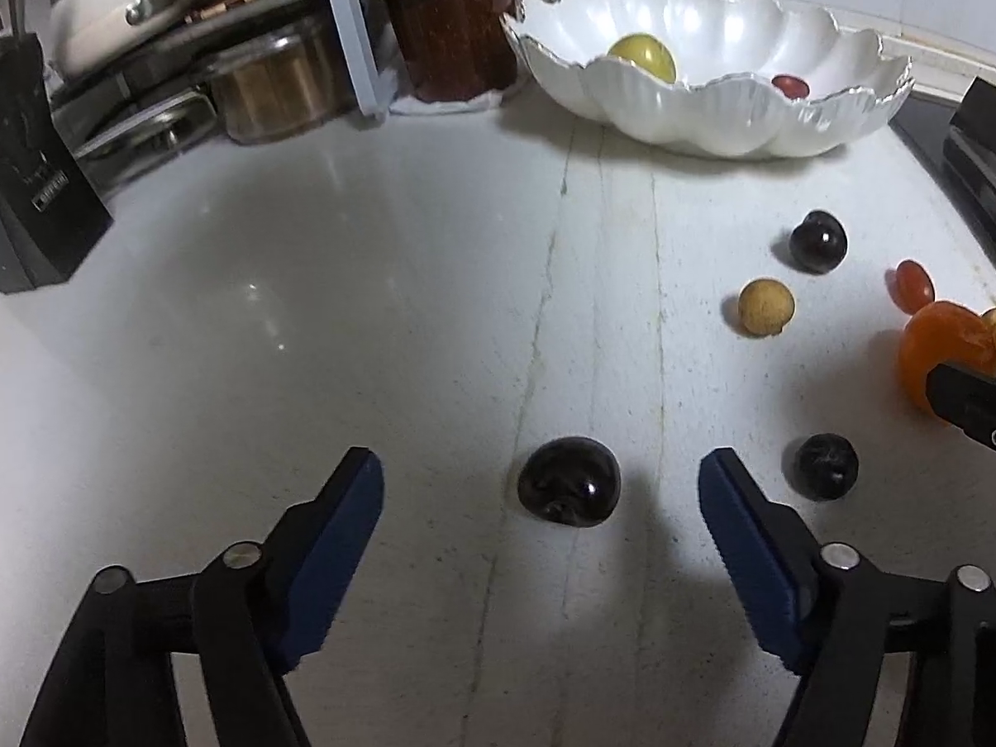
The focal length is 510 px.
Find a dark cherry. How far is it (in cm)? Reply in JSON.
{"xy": [569, 482], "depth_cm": 13.4}
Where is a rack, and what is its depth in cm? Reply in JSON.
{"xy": [232, 32], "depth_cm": 29.4}
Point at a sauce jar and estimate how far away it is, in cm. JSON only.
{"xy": [451, 7], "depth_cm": 29.9}
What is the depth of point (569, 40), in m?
0.355
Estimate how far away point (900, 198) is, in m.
0.248
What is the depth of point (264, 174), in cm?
33.2
